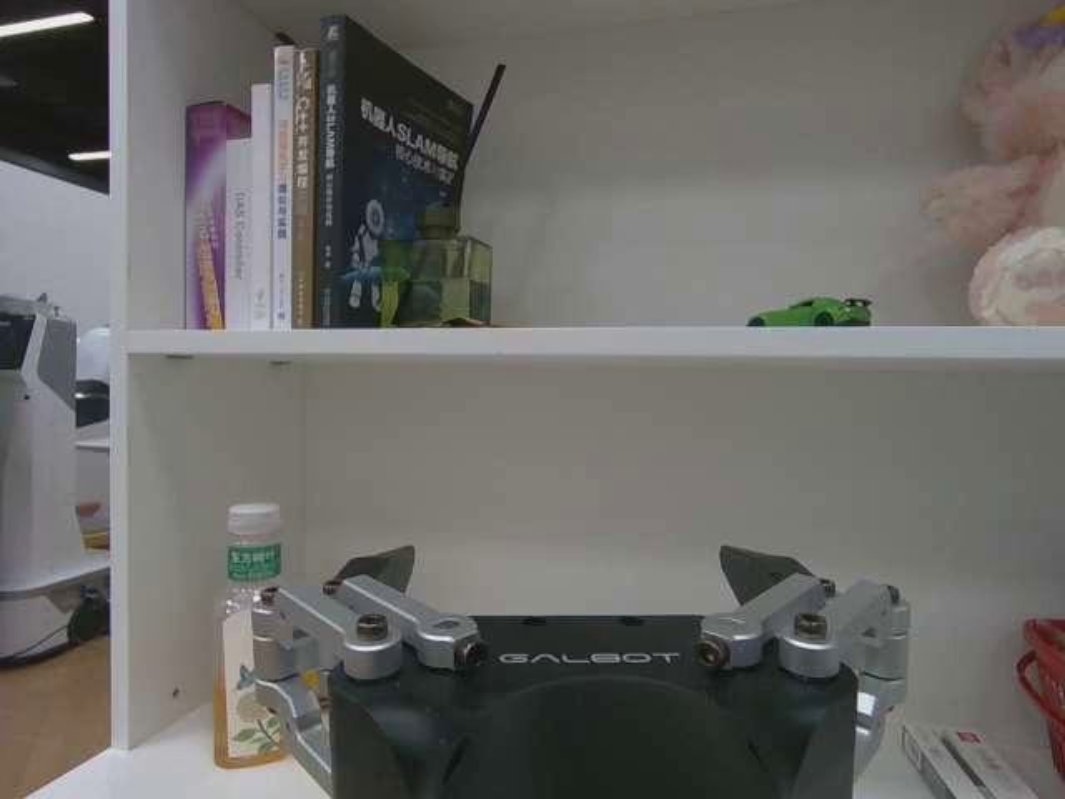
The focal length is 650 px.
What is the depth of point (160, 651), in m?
0.557
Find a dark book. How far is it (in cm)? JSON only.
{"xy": [393, 125], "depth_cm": 57.9}
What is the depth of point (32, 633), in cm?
229.8
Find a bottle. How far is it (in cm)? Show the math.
Pixel: (245, 728)
Edges: (246, 505), (249, 765)
Size in the image = sqrt((249 - 246)**2 + (765 - 505)**2) = 260 px
Actual size ~ 20.1 cm
Distance from the camera = focal length * actual size / size in the image = 650 * 20.1 / 260 = 50.3 cm
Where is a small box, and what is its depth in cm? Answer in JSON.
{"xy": [956, 761], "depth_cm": 49.6}
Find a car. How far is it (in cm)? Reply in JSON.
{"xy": [822, 312], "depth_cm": 42.4}
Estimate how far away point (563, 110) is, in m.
0.660
